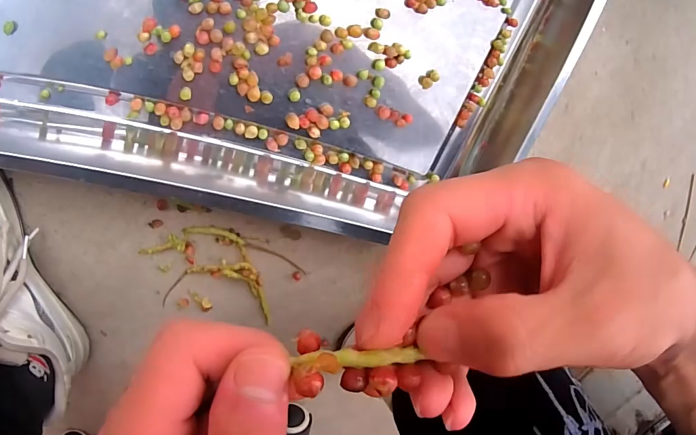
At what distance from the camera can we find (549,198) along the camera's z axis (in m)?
0.11

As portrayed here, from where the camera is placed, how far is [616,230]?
107 millimetres

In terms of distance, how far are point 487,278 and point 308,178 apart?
0.22 m

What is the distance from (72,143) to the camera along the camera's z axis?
0.853 feet

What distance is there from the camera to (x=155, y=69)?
251 millimetres

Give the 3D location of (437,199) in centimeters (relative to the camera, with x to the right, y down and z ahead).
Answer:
(2.5, -0.5, 11.5)

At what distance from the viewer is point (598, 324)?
0.302 feet

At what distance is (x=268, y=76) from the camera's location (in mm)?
282

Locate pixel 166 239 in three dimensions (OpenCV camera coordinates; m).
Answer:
(-0.149, 0.016, 0.321)

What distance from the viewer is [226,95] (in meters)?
0.28

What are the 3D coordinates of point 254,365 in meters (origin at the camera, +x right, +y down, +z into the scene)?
(-0.024, 0.038, 0.101)

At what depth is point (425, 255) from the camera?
0.11 m

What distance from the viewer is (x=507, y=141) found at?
34.6 cm
